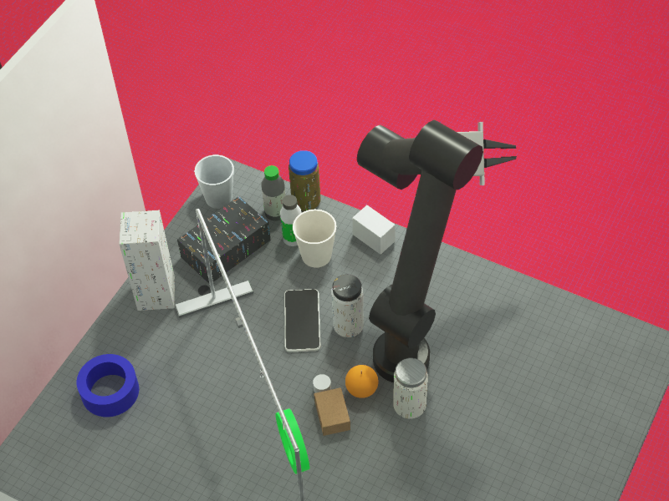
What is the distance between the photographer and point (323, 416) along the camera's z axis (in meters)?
2.367

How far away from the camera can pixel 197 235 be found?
2594 mm

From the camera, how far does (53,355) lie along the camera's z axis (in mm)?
3034

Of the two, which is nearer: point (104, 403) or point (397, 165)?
point (397, 165)

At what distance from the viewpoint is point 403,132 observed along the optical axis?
3784mm

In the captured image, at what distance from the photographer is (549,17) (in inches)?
159.82

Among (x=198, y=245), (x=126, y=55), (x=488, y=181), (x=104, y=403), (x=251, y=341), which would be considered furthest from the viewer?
(x=126, y=55)

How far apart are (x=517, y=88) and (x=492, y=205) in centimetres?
47.6

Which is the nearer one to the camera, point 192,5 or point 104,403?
point 104,403

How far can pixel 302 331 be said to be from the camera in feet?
8.245

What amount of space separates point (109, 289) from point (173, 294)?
2.123 ft

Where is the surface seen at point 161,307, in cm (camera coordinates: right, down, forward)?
(-35.2, 11.7, 256.0)

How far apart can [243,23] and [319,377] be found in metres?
1.946

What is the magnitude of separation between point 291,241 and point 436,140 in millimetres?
638

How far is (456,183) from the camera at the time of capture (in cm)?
208.6

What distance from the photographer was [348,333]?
2492 millimetres

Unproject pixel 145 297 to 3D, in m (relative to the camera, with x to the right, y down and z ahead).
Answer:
(-0.381, 0.095, 2.528)
